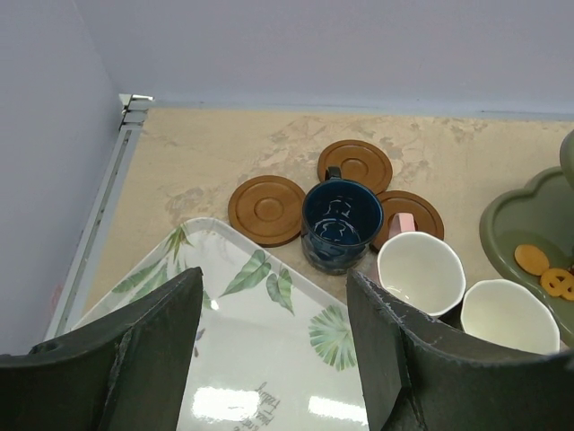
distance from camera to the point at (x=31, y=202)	16.0 inches
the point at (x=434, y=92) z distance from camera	23.3 inches
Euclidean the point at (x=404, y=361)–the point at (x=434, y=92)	24.1 inches
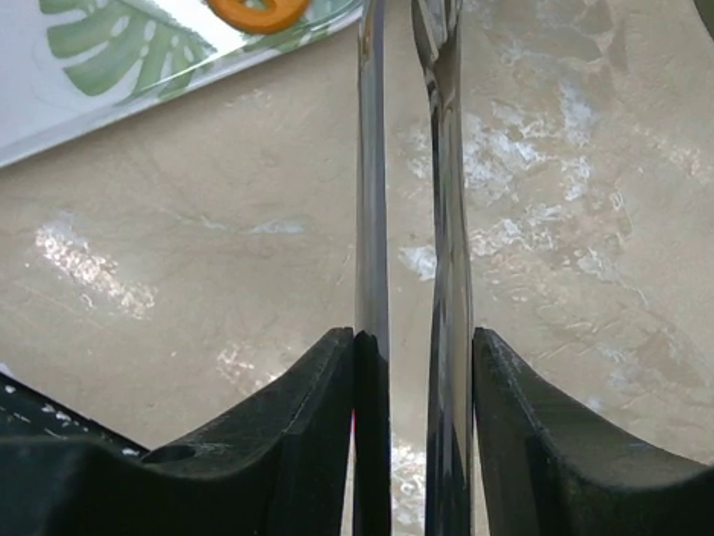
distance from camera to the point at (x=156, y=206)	10.8 inches
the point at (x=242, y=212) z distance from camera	10.9 inches
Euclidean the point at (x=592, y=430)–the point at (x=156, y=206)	9.2 inches
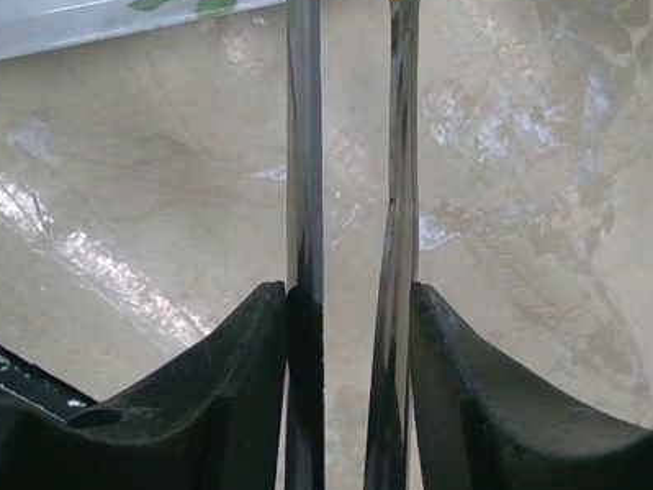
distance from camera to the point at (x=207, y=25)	9.2 inches
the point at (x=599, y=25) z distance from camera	11.0 inches
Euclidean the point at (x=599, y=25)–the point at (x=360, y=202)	5.3 inches
